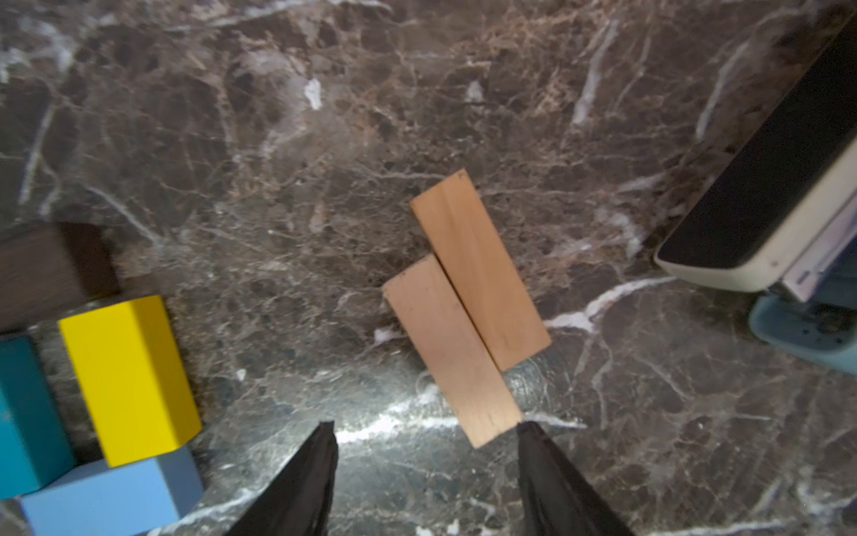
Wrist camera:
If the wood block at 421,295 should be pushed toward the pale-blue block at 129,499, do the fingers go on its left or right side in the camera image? right
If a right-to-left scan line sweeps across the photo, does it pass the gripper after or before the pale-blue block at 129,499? before
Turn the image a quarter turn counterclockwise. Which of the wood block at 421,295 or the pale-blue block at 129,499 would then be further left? the wood block
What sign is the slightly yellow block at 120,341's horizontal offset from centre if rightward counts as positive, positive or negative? negative
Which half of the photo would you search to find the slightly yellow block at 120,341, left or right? left
